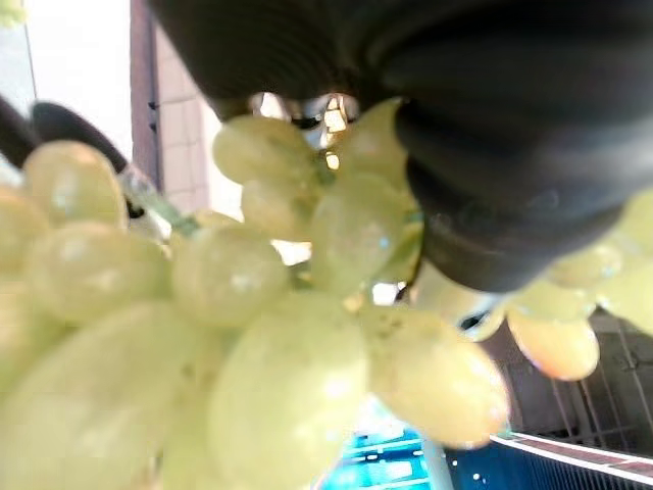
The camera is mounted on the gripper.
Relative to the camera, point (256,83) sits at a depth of 70mm.
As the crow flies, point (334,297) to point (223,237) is 25mm.
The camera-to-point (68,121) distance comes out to 153mm.
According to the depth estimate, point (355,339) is 62mm from the camera.
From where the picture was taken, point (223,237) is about 61mm away.
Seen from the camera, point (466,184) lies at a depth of 57mm.
